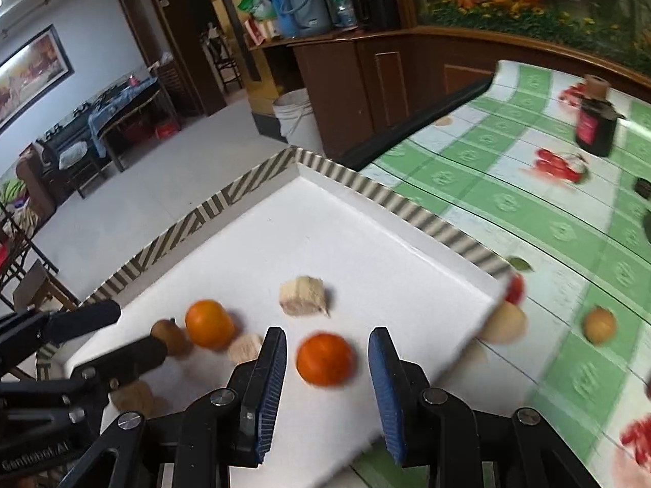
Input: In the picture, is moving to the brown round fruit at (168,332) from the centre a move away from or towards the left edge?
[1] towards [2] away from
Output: 1
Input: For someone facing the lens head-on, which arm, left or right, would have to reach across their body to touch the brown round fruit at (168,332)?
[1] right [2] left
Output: 2
